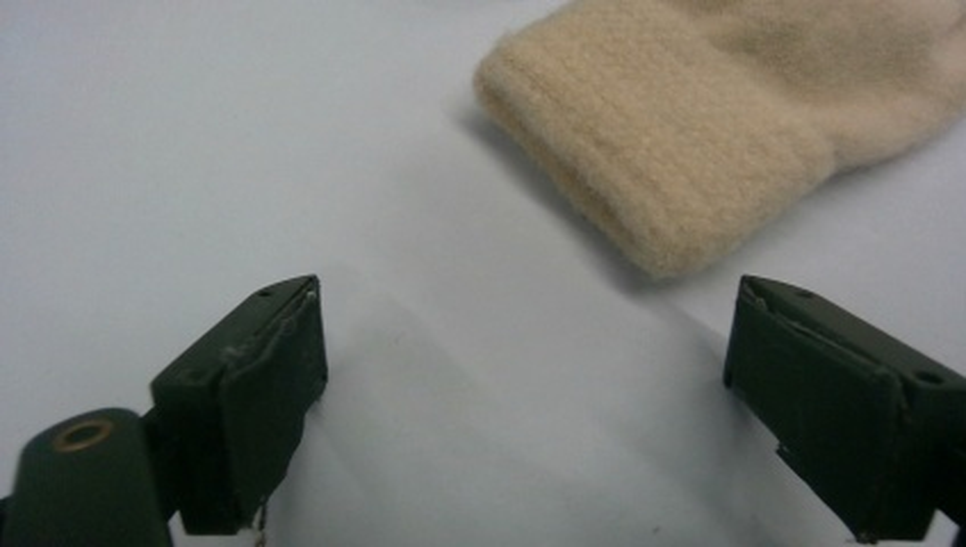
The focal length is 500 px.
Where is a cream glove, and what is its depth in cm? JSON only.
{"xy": [730, 126], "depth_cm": 10.9}
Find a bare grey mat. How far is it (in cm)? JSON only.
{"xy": [228, 137], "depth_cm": 13.3}
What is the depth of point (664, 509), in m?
0.090
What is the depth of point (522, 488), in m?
0.092
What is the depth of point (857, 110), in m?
0.119
